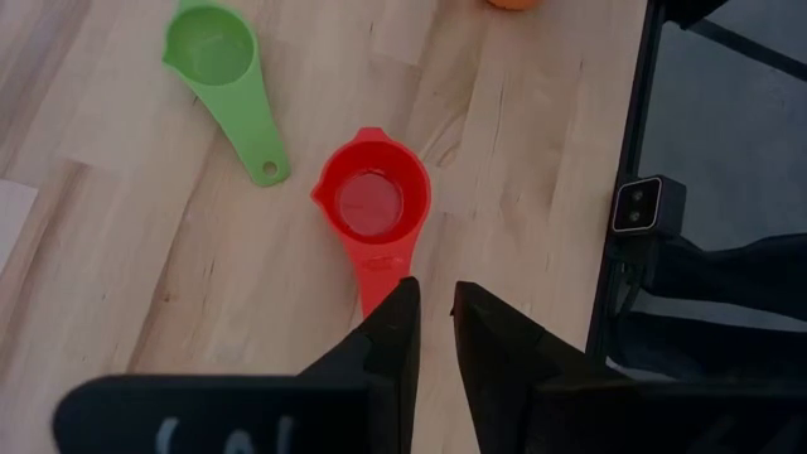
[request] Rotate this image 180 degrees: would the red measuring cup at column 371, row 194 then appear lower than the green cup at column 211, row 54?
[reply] No
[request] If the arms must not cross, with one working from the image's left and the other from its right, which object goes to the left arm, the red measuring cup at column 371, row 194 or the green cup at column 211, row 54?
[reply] The green cup
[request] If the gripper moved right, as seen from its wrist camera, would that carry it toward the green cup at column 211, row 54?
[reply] No
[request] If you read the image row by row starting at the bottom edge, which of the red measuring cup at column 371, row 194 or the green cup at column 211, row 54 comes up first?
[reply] The red measuring cup
